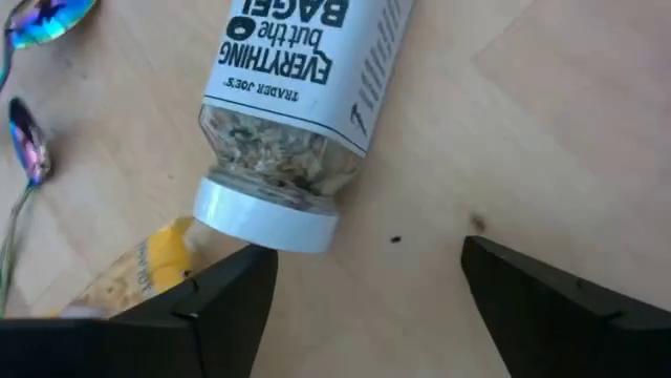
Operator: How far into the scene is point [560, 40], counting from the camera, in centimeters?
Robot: 10.6 centimeters
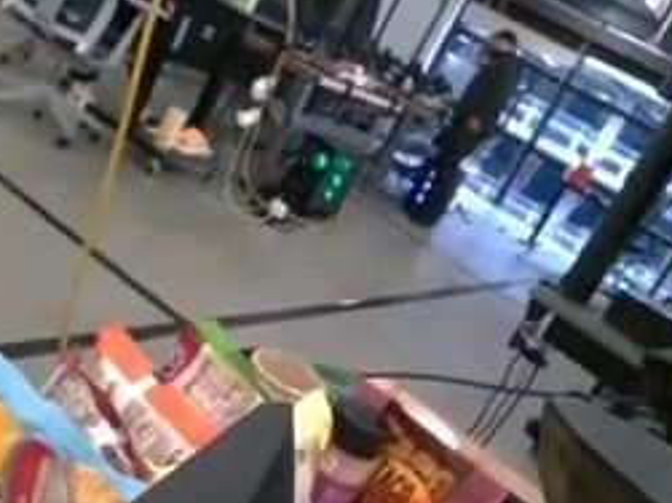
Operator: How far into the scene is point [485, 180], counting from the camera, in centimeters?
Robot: 524.5 centimeters
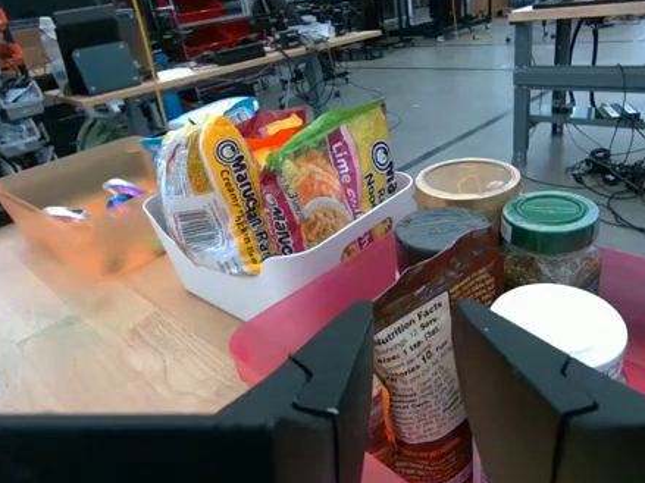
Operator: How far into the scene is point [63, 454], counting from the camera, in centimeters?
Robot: 3.7 centimeters
